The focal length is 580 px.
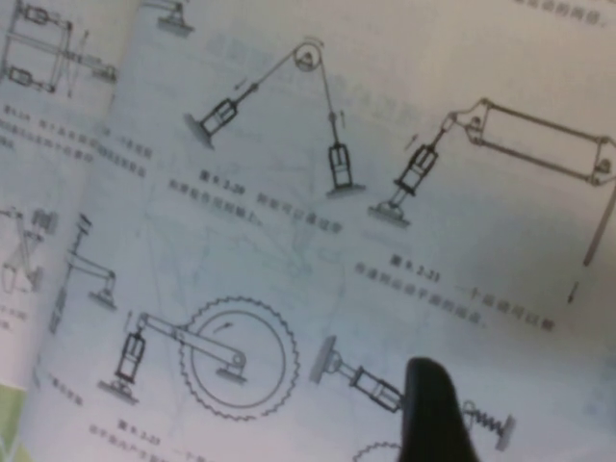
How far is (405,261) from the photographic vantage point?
14.8 cm

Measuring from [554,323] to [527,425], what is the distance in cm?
2.5

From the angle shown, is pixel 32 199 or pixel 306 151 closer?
pixel 306 151

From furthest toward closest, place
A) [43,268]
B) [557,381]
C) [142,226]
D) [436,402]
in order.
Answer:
[43,268]
[142,226]
[557,381]
[436,402]

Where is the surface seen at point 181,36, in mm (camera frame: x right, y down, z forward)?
(-35, -58, 165)

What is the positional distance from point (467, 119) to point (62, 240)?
133 millimetres

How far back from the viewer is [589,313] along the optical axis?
0.137 meters

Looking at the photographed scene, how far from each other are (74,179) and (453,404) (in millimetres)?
147

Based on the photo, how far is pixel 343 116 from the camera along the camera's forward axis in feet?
0.499

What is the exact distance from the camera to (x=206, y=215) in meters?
0.161

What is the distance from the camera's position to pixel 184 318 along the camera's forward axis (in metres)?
0.163

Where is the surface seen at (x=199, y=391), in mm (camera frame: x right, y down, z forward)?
(-29, 41, 162)

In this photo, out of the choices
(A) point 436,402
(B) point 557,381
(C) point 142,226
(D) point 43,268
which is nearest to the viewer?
(A) point 436,402

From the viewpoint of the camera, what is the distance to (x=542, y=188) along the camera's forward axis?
14.0 cm

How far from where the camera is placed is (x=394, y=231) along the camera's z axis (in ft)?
0.489

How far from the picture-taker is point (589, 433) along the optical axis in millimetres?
136

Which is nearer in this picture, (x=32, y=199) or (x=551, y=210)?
(x=551, y=210)

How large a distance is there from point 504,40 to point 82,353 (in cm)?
14.4

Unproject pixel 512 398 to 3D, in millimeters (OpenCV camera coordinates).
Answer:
(50, 37, 142)

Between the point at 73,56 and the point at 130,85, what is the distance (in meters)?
0.033

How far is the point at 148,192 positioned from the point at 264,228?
0.120ft

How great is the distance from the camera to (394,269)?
0.149 m

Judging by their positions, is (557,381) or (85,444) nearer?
(557,381)
